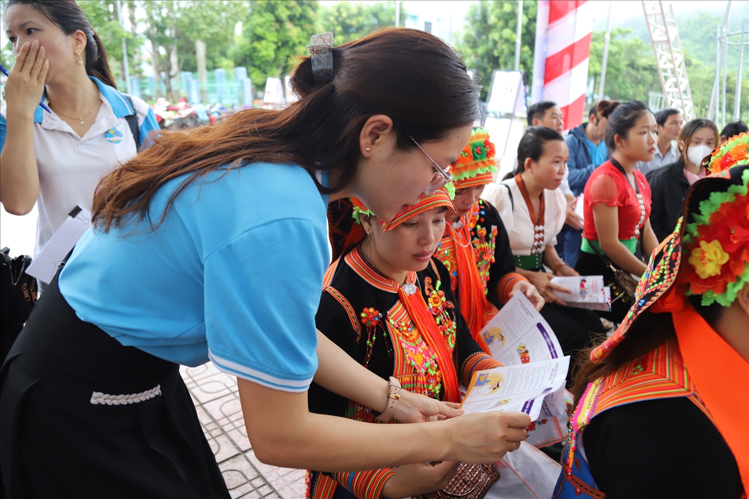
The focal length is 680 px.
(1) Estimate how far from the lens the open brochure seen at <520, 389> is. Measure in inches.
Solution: I'd estimate 50.9 in.
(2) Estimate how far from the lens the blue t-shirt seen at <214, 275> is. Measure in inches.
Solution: I'd estimate 35.0 in.
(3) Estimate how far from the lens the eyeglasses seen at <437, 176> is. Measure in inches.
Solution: I'd estimate 43.5 in.
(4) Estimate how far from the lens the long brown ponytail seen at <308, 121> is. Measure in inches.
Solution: I'd estimate 41.1 in.
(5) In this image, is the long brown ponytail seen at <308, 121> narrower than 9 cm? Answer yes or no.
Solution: No
